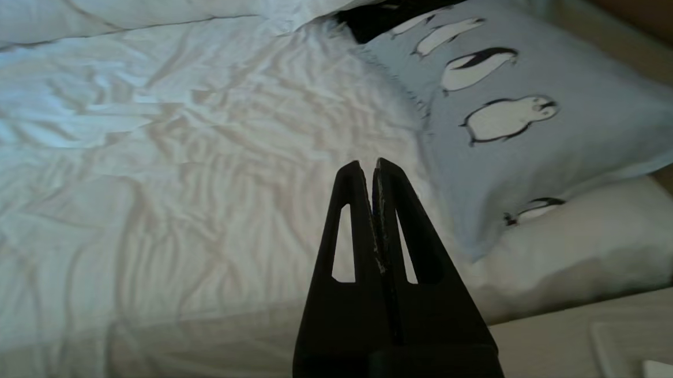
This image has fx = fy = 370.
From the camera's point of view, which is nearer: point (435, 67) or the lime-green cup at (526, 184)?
This image doesn't seem to have a lime-green cup in it.

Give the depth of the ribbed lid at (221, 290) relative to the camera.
I can't spot any ribbed lid.

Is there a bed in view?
yes

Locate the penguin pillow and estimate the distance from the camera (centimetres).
(527, 127), 48.7 centimeters

